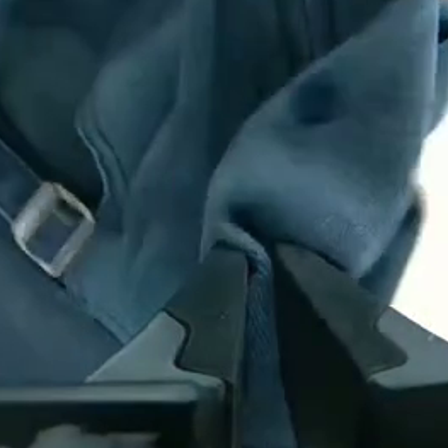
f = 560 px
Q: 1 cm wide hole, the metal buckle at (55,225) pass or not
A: No.
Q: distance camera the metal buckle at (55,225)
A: 188 mm.
